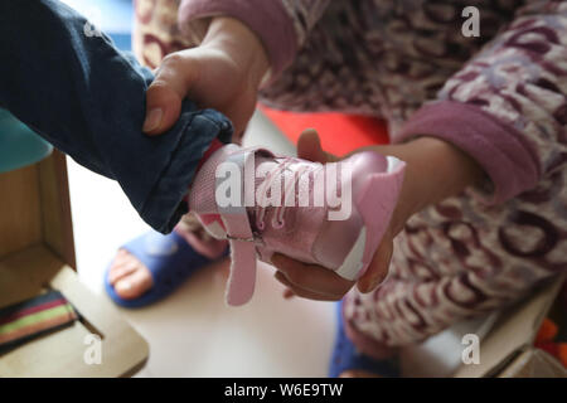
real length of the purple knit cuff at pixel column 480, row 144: 0.09 meters.
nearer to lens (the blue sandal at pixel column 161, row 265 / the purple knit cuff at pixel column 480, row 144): The purple knit cuff.
